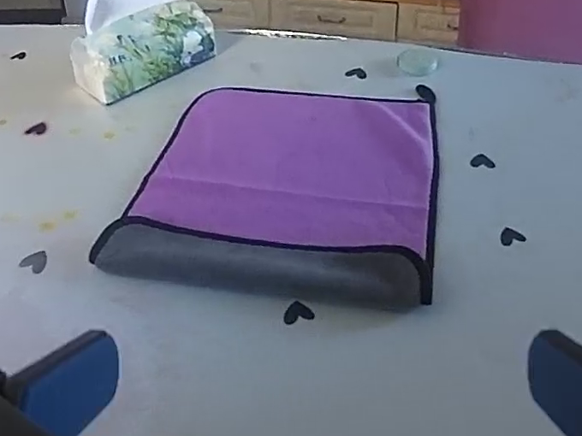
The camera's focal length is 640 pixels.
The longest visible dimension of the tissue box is 190 mm.
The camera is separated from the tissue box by 767 mm.
